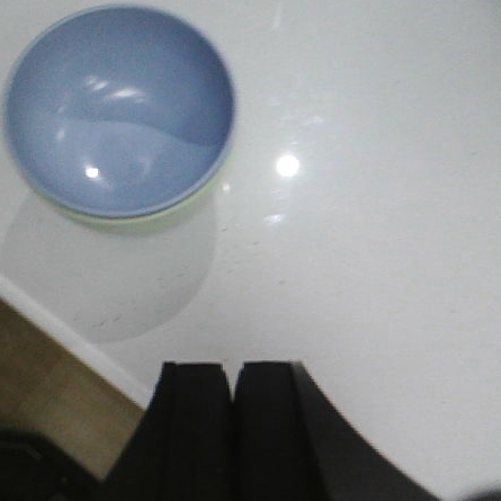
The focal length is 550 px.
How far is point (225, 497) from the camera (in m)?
0.08
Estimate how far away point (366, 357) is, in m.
0.34
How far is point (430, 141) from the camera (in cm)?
40.8
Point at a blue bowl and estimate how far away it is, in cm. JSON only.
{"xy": [119, 99], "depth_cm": 37.9}
